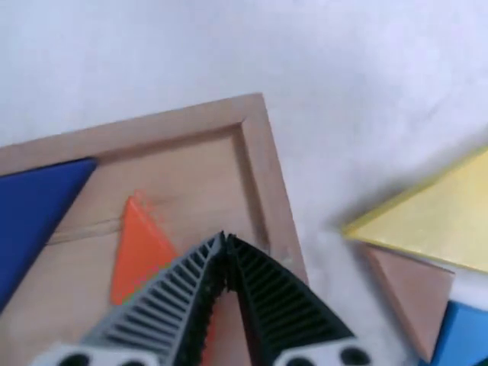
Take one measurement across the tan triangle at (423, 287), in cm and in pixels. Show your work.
Actual size ≈ 2.5 cm
Edge pixels: (391, 305), (451, 272)
Size in pixels = √((451 - 391)² + (305 - 272)²) = 68 px
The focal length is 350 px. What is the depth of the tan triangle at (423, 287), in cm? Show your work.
Depth = focal length × actual size / size in pixels = 350 × 2.5 / 68 = 12.9 cm
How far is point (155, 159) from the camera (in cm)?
12.3
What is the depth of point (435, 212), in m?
0.126
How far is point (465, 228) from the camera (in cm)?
12.7
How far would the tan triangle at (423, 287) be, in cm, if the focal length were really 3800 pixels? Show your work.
Depth = focal length × actual size / size in pixels = 3800 × 2.5 / 68 = 139.7 cm
